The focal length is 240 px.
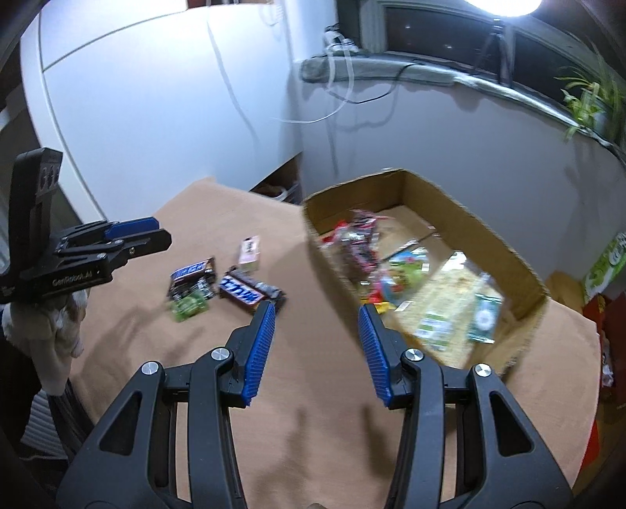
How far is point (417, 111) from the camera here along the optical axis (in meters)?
0.497

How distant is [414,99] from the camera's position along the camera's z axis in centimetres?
47.9

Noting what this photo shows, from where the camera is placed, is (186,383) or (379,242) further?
(379,242)

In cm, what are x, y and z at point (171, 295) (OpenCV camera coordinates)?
(-18.6, 6.2, 26.9)

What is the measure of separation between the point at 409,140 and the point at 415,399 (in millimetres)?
646

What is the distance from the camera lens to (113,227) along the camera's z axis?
16.6cm

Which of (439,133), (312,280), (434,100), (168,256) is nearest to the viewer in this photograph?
(312,280)

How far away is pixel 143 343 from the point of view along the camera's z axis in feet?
0.736

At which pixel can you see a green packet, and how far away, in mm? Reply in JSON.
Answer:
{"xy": [187, 305], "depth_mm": 252}

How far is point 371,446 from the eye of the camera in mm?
149

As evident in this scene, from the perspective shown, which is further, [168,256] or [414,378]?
[168,256]

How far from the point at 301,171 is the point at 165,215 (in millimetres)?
563

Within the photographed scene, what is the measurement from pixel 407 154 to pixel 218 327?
2.008ft

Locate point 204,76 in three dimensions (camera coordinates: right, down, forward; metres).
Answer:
(-0.237, -0.365, 0.380)

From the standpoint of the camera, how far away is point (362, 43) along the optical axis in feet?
2.995

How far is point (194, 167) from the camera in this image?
467 mm

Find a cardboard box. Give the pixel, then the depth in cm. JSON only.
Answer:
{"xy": [456, 207], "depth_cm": 25.3}

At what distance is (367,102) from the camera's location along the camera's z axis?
552mm

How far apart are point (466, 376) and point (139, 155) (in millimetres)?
523

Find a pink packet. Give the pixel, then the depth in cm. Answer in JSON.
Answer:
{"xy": [250, 250], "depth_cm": 29.5}
